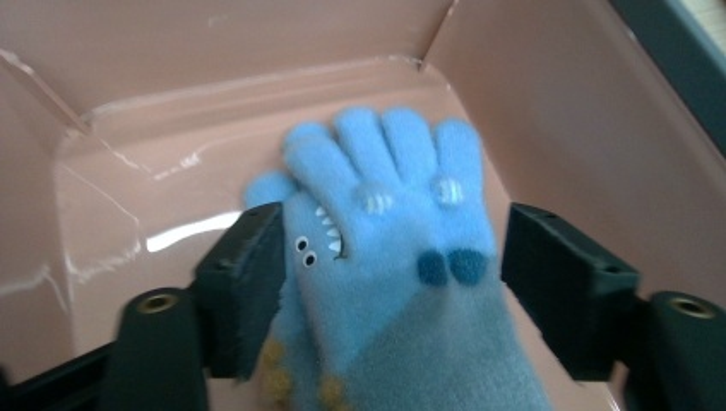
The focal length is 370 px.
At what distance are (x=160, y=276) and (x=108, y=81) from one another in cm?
7.9

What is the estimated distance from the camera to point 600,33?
0.388 feet

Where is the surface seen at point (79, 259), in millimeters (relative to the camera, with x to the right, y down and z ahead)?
(-105, 20, 136)

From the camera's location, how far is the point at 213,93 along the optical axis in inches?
6.50

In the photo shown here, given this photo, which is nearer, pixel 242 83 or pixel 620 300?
pixel 620 300

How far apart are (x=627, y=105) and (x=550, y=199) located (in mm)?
50

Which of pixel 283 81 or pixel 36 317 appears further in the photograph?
pixel 283 81

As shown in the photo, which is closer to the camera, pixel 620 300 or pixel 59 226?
pixel 620 300

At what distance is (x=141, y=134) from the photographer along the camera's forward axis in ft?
0.510

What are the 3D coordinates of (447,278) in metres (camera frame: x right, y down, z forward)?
(0.028, 0.024, 0.125)

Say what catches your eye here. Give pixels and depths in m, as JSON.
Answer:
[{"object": "blue glove", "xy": [394, 257], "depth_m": 0.126}]

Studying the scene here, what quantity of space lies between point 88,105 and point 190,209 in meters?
0.060

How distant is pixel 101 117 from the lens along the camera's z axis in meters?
0.152

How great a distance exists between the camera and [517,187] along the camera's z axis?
0.578 ft

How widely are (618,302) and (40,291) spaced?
16.6 centimetres

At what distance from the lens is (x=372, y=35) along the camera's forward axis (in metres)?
0.172

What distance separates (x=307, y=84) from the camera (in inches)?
6.91

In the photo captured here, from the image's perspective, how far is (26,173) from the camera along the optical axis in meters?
0.131
